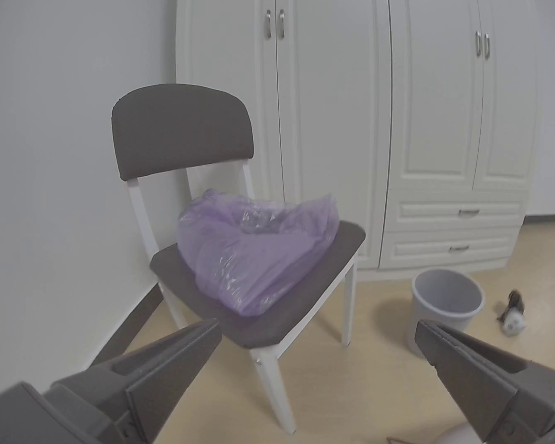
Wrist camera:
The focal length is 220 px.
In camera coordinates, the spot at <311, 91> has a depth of 25.8 in.
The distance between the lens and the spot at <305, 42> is 23.1 in.
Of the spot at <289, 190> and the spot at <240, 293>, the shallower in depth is the spot at <240, 293>.
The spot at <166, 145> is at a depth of 17.9 in.
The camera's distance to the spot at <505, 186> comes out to 24.0 in.
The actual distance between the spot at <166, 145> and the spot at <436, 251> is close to 42.3 in.
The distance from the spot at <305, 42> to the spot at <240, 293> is 30.7 in.
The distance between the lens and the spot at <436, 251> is 31.5 in.
